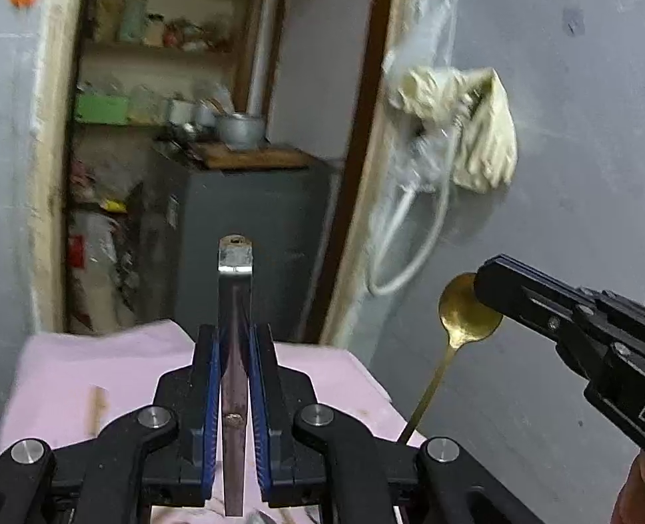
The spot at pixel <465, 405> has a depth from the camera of 0.87m.
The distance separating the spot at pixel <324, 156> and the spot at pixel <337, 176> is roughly 0.12m.
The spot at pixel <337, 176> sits 1.35m from the camera.
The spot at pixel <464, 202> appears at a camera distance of 0.88m.
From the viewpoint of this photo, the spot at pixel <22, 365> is 0.42m away.
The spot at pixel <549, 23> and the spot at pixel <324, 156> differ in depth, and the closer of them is the spot at pixel <549, 23>.
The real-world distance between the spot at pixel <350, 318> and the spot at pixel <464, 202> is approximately 0.42m.
